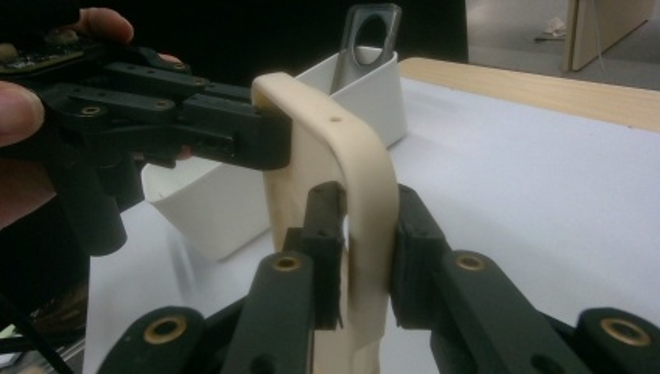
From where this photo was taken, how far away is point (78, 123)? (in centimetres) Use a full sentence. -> The depth of point (78, 123) is 11.1 cm.
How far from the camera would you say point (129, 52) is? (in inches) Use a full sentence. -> The camera sees point (129, 52) at a depth of 6.6 in.
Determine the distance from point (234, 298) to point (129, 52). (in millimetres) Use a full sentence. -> The distance of point (234, 298) from point (129, 52) is about 210 mm.
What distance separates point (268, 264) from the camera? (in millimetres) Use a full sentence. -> Point (268, 264) appears at a camera distance of 69 mm.
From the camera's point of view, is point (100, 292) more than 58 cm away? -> No
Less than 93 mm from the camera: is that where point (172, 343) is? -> Yes
